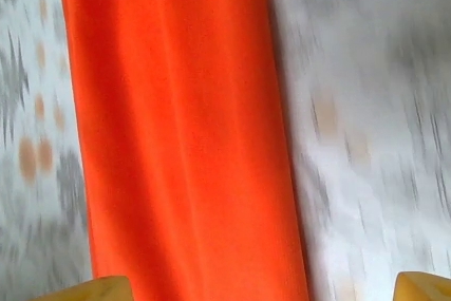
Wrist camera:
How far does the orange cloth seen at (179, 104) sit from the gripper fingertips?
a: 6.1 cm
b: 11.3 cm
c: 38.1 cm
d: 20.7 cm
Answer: b
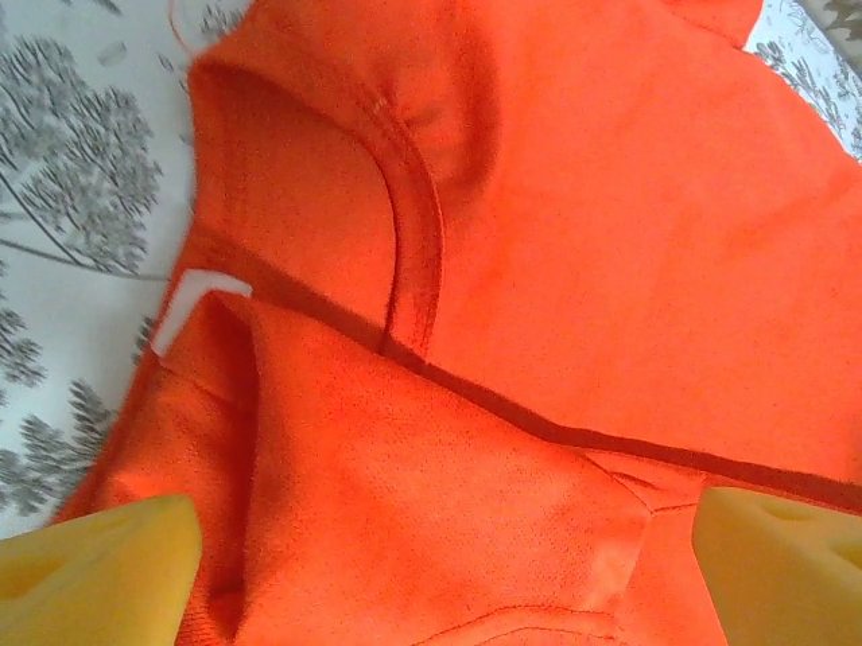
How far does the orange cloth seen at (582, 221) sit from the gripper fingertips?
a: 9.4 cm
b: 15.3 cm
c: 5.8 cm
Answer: b
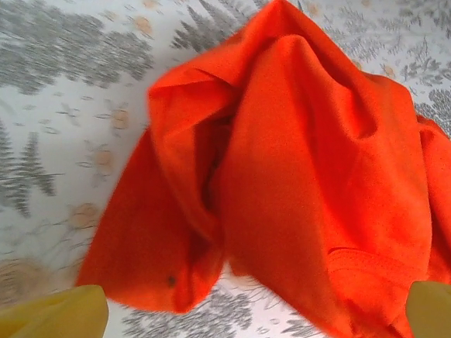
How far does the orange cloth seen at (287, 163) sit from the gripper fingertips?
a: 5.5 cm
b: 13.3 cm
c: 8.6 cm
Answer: c
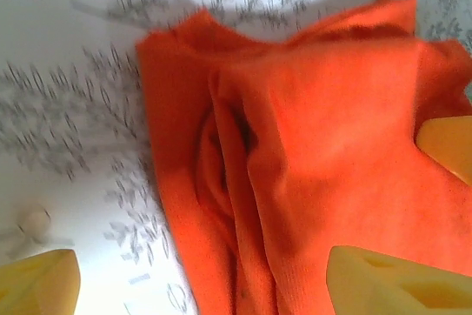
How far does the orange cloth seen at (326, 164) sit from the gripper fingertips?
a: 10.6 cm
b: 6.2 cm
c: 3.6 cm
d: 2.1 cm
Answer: b
